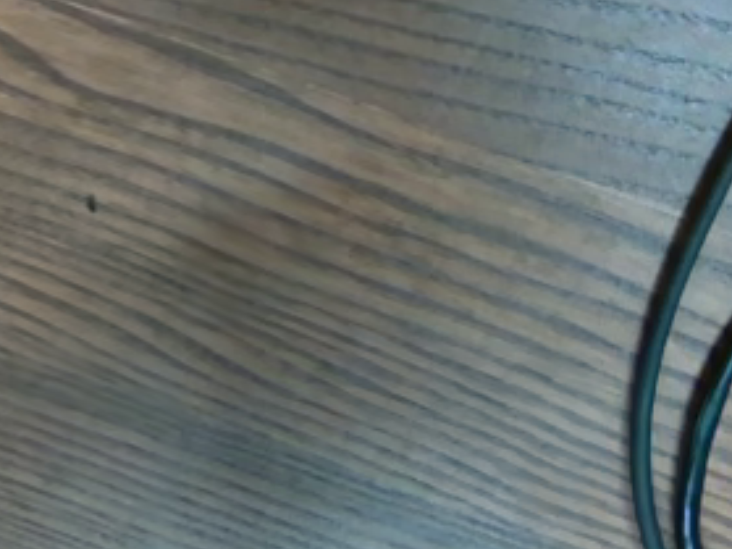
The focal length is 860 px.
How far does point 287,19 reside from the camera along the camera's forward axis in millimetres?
164

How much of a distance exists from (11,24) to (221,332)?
7.3 centimetres

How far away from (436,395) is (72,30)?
102mm

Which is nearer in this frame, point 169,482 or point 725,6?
point 725,6

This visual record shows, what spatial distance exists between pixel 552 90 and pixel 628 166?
0.067ft

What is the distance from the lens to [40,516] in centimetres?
18.8

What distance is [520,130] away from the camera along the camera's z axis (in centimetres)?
16.3

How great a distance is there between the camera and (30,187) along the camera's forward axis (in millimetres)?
174

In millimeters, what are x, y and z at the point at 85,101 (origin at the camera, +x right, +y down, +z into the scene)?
(-56, -34, 170)

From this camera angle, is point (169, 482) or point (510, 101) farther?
point (169, 482)

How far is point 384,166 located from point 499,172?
2.2 cm

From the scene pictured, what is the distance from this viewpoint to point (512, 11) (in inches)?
6.29

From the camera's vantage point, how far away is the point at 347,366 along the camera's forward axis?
0.17 meters

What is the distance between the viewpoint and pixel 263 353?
0.18 meters

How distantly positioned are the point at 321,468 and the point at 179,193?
0.07 meters

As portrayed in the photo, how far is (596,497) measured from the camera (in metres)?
0.18

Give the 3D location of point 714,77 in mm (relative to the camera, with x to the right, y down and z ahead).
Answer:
(64, -36, 159)

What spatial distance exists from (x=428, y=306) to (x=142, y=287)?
5.9 cm

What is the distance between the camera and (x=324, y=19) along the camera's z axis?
0.16 metres

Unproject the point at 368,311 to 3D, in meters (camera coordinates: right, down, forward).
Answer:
(0.000, 0.008, 0.173)
